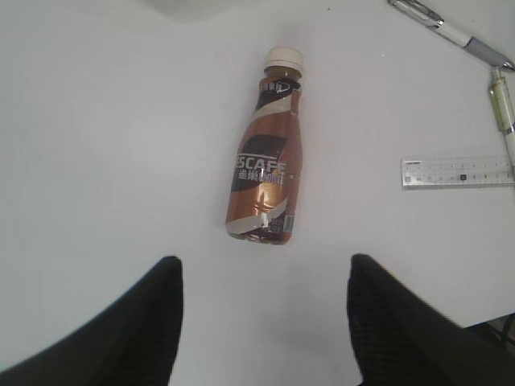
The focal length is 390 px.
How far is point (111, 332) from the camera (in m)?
0.078
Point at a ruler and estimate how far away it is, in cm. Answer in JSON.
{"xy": [422, 172], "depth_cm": 37.3}
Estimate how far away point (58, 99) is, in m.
0.365
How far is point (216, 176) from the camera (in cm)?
36.7
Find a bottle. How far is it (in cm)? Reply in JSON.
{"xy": [269, 157], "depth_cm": 31.2}
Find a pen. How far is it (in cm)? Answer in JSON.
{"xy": [481, 51], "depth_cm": 37.1}
